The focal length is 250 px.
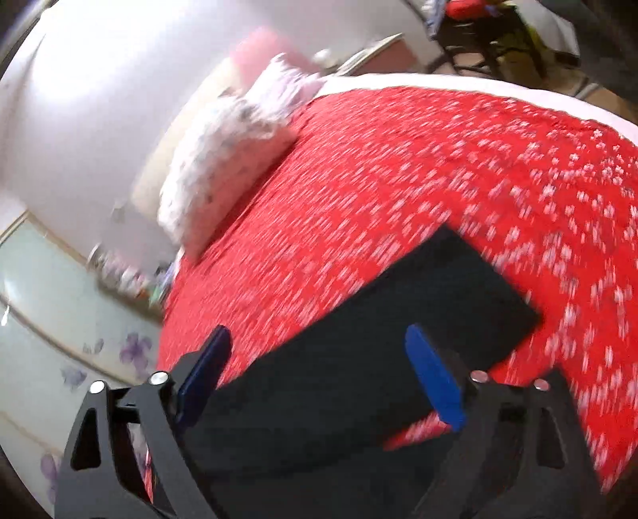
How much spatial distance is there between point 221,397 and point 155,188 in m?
1.550

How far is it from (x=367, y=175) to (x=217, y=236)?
0.715 m

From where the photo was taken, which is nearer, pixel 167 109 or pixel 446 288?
pixel 446 288

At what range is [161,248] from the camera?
5.558 ft

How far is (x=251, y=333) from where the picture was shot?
16.15 inches

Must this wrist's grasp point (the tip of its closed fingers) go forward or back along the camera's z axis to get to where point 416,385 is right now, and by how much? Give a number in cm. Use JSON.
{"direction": "forward", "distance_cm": 4.4}

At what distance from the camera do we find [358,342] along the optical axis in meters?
0.238

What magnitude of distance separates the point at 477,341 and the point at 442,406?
0.116 meters

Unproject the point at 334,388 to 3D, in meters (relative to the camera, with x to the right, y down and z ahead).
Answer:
(0.016, 0.129, 0.225)

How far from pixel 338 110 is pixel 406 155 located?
19.83 inches

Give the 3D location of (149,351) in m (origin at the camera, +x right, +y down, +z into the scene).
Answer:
(-1.424, 0.764, 1.628)

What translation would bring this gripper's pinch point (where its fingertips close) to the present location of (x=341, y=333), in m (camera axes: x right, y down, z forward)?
(0.024, 0.043, 0.130)

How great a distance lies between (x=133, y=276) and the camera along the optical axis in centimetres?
164.8

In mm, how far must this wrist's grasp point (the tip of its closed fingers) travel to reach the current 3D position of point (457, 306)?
134

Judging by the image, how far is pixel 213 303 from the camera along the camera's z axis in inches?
24.72

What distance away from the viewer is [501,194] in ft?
0.636

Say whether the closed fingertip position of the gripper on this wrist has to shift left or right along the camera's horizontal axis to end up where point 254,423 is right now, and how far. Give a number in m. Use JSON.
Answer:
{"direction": "left", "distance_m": 0.085}

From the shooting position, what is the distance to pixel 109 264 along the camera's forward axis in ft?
4.910

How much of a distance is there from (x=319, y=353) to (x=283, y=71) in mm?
1393

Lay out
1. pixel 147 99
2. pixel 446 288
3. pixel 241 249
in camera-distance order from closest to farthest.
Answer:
pixel 446 288
pixel 241 249
pixel 147 99

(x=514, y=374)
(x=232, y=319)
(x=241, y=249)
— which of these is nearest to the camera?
(x=514, y=374)

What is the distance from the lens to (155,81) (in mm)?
1017

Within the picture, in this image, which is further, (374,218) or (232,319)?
(232,319)

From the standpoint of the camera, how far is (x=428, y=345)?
9.4cm

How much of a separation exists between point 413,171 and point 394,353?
24.4 cm

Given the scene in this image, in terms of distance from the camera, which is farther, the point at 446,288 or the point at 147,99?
the point at 147,99

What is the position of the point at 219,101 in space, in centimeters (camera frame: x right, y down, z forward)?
(-38.7, -62.6, 77.0)
